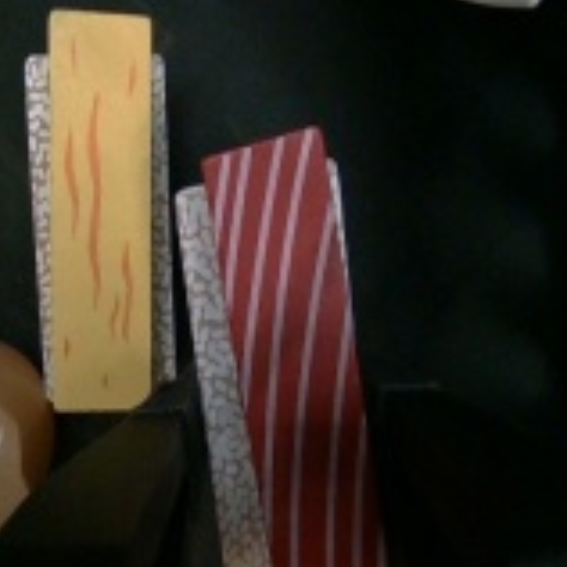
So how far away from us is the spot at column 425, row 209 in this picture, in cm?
approximately 17.1cm
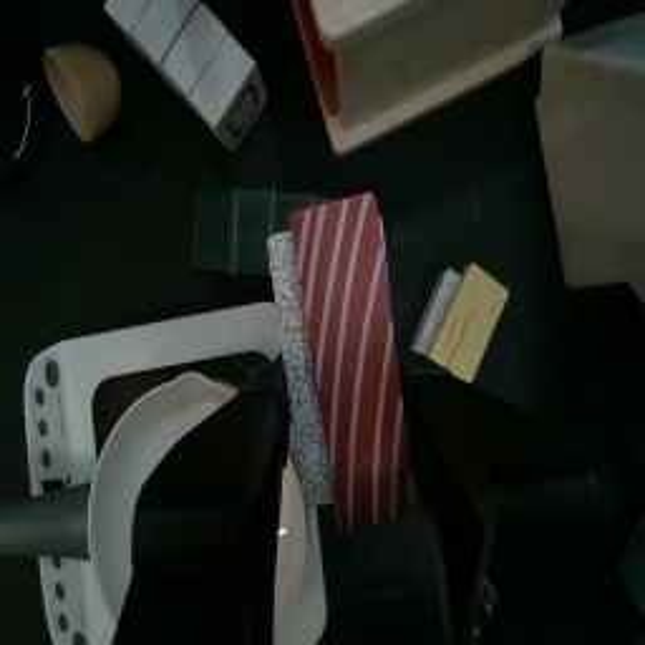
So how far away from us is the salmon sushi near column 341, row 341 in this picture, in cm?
approximately 11.9cm
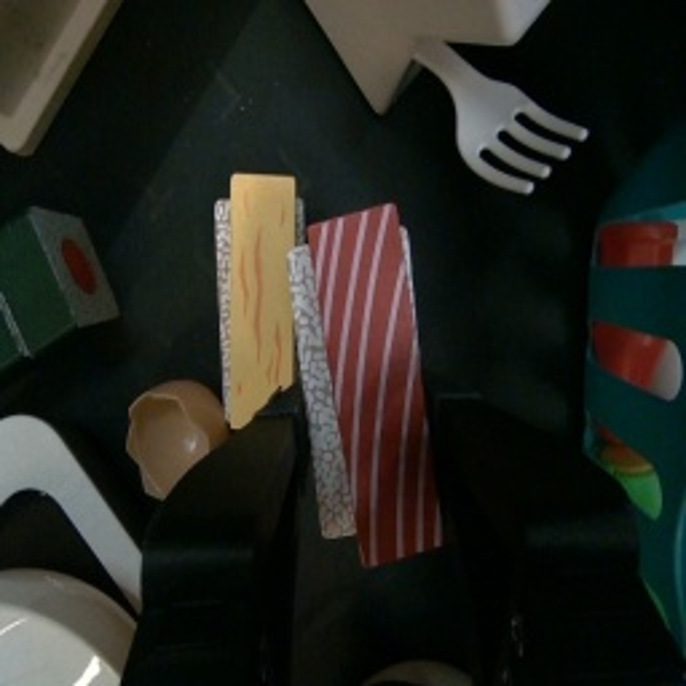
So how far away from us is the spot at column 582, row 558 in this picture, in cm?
approximately 7.1cm
